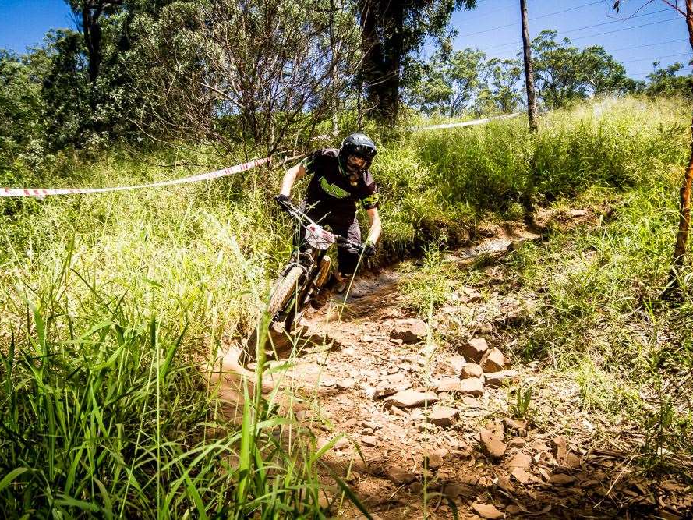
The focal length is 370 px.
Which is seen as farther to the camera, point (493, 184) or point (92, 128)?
point (92, 128)

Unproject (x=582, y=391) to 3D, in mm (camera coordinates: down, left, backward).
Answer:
(785, -1406, -2222)

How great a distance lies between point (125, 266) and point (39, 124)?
34.3ft

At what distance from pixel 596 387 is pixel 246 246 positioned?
314cm

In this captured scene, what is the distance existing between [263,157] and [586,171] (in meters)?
5.29

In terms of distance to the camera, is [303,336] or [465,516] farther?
[303,336]

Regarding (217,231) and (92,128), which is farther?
(92,128)

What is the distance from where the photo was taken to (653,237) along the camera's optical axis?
3199mm

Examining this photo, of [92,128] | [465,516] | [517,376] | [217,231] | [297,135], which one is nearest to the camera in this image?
[465,516]

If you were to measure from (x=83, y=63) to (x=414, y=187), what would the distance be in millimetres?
14795

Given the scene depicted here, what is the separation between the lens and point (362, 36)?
5.58 metres

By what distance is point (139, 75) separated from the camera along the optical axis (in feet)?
21.6

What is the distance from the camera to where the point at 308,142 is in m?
5.69

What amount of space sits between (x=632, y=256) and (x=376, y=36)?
228 inches

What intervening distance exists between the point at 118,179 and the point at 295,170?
3326 mm

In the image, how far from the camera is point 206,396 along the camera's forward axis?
1782 mm

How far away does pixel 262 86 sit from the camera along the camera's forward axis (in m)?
4.94

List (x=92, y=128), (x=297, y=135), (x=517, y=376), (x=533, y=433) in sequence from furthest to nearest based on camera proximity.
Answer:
(x=92, y=128), (x=297, y=135), (x=517, y=376), (x=533, y=433)

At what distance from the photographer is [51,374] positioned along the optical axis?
1423 mm

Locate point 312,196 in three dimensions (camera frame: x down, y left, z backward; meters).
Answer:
(-0.73, 0.39, -4.23)

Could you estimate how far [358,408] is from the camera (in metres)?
2.31

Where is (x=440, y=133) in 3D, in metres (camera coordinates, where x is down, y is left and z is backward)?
(-2.86, -2.14, -8.45)

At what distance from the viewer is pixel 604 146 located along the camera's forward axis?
6.42 meters
